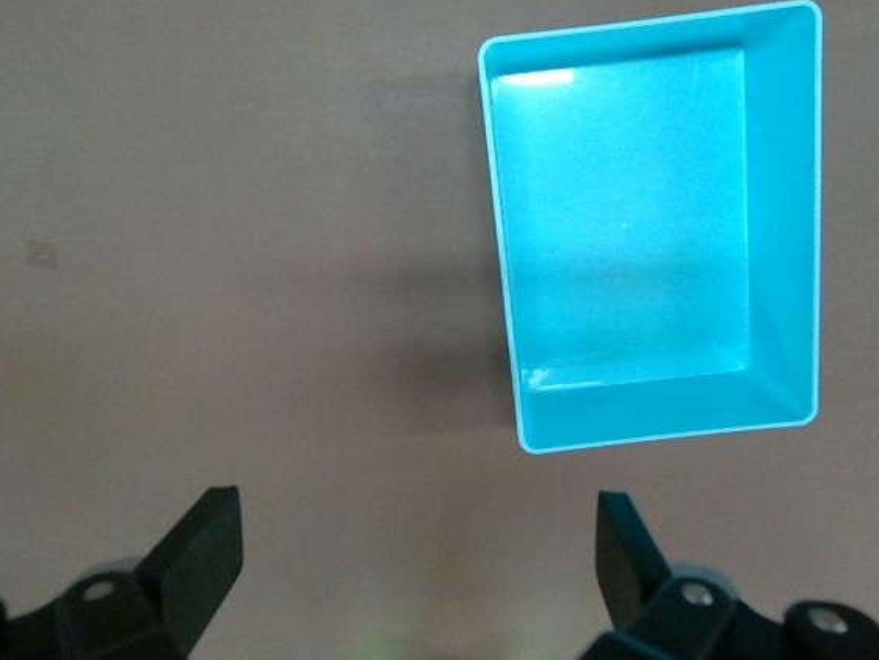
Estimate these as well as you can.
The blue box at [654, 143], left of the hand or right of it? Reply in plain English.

With the gripper as reference, the blue box at [654, 143] sits to the right.

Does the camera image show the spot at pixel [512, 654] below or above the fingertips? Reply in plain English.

In the camera image, the spot at pixel [512, 654] is below the fingertips.

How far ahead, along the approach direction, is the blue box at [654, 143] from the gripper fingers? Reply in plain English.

In the gripper's forward direction, the gap from the tips to the blue box at [654, 143] measures 15.2 in.

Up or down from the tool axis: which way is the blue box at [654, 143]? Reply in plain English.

For pointing at the blue box at [654, 143], the required vertical shift in the gripper frame is up.

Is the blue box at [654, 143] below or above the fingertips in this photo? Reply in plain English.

The blue box at [654, 143] appears above the fingertips in the photo.

